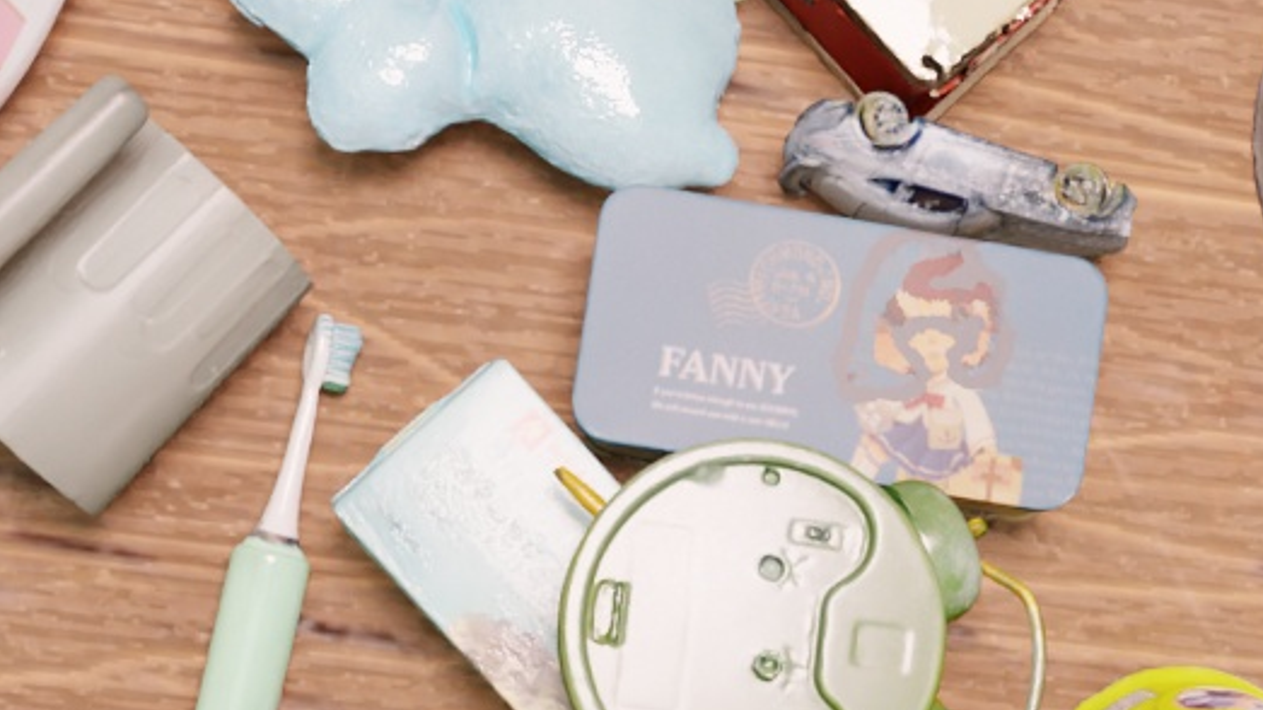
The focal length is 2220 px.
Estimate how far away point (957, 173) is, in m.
0.72
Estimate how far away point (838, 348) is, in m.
0.70
